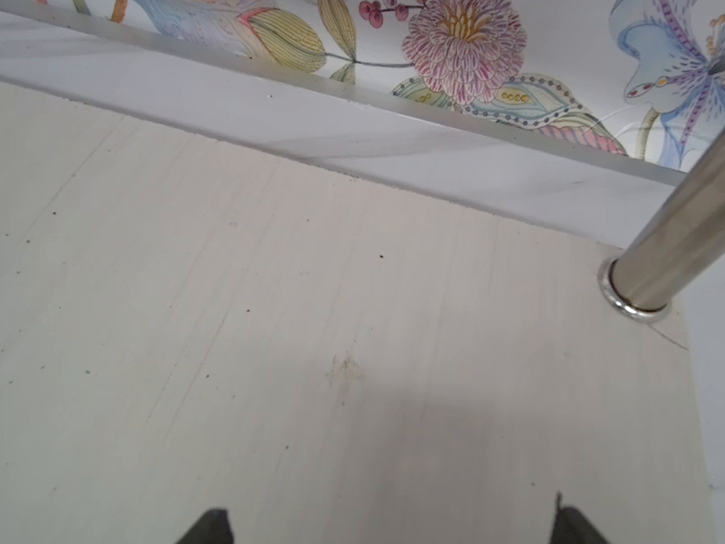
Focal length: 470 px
Query: Figure out whether the point at (418,130) or the point at (139,5) is nearer the camera.
Result: The point at (418,130) is in front.
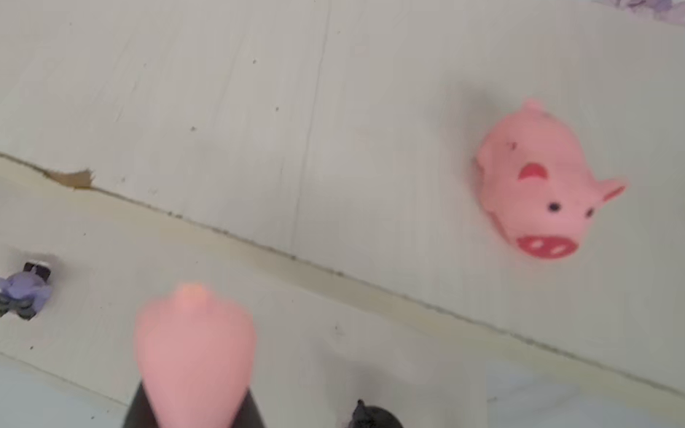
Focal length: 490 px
Query: Figure out whether the pink pig at (192,359) or the point at (26,315) is nearer the camera.
Result: The pink pig at (192,359) is in front.
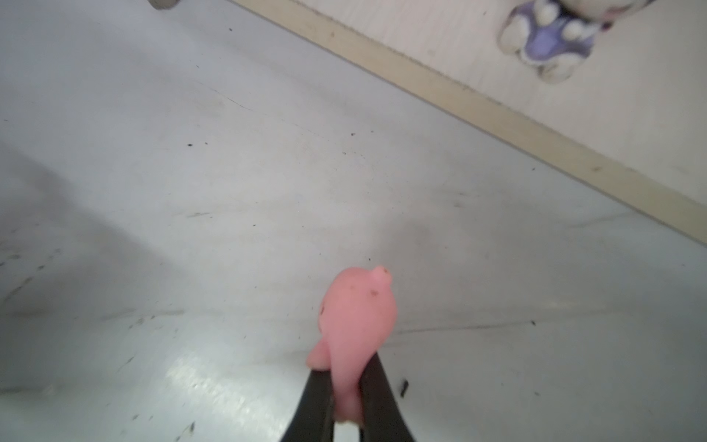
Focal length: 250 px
Query: Figure out whether the point at (535,143) or the pink pig at (355,318) is nearer the camera.
Result: The pink pig at (355,318) is in front.
